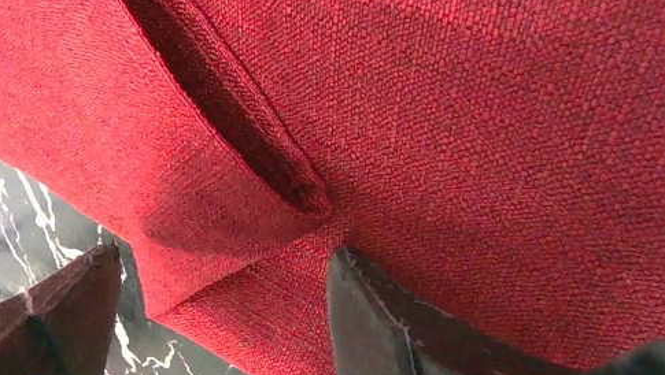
From where this photo was taken, how far away is the spot at pixel 657,229?
Answer:
Close to 4.0 inches.
Give the depth of the spot at pixel 450,162 relative to the camera.
Answer:
4.6 inches, roughly.
Quick one: the spot at pixel 54,23 nearer the lens than the spot at pixel 539,238? (Y/N)
Answer:
N
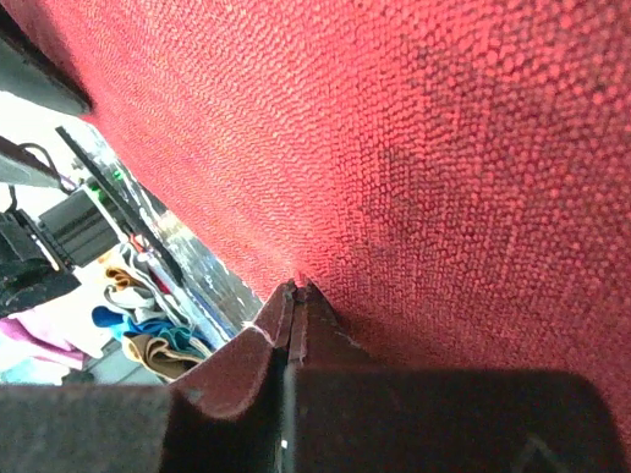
From where this photo was taken, how far away is the spot at pixel 409,210?
Answer:
Close to 3.6 inches.
Give the depth of the spot at pixel 198,179 relative to the camera.
Answer:
7.0 inches, roughly.
Quick one: the spot at pixel 552,306 nearer the lens than the spot at pixel 396,320? (Y/N)
Answer:
Y
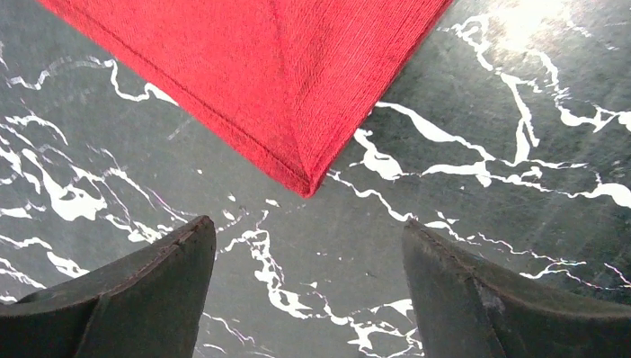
From where this photo was taken, how far away is the spot at pixel 159,236?
Answer:
Close to 9.4 inches.
Give the depth of the spot at pixel 608,48 relative to the camera.
Answer:
6.3 inches, roughly.
Quick one: the spot at pixel 190,48 nearer the lens than the spot at pixel 74,203? (Y/N)
Answer:
Y
